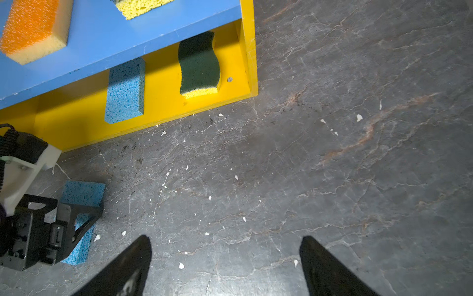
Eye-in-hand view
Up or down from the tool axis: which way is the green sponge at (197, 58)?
up
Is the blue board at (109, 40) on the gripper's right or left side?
left
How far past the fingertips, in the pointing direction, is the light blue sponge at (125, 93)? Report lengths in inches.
10.7 in
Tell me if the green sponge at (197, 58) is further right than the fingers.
no
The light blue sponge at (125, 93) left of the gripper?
yes
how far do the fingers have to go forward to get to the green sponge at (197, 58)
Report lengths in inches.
10.3 in
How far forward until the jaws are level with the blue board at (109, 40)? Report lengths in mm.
153 mm
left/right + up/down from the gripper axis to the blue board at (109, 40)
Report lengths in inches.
left by 4.9 in and up by 4.1 in
